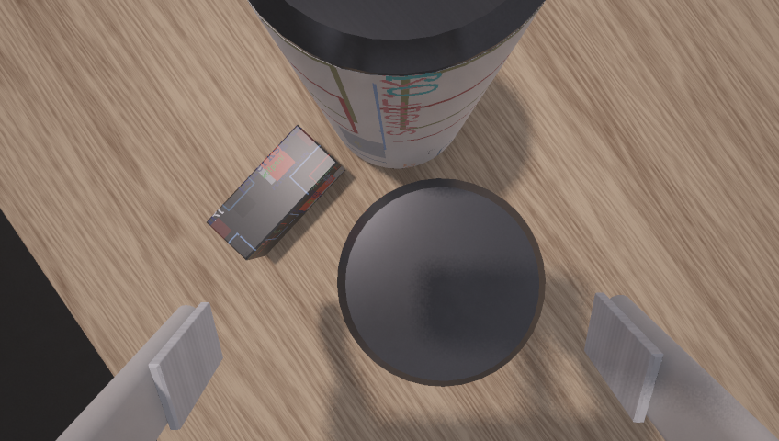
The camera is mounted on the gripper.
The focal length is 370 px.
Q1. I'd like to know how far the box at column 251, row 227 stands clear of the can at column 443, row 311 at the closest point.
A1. 2.3 centimetres

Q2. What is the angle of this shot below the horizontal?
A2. 89 deg

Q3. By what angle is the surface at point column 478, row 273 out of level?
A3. 0 deg

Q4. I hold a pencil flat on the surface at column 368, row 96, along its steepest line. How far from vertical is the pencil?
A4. 0 deg

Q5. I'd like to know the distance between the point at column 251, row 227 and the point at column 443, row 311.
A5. 8.8 centimetres

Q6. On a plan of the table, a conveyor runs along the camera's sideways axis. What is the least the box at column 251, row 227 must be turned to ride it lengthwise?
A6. 47 deg

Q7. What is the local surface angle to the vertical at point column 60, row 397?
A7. 0 deg

